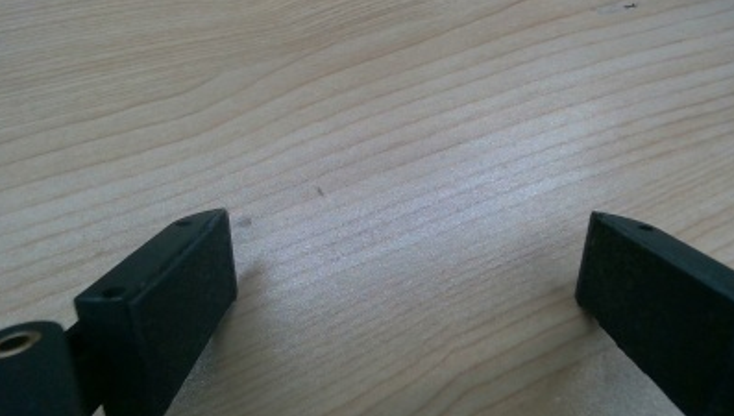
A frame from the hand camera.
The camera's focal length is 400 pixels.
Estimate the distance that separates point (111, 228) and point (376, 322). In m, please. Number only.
0.078

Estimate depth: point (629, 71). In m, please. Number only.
0.138

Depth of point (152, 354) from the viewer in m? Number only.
0.062

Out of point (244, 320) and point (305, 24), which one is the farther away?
point (305, 24)

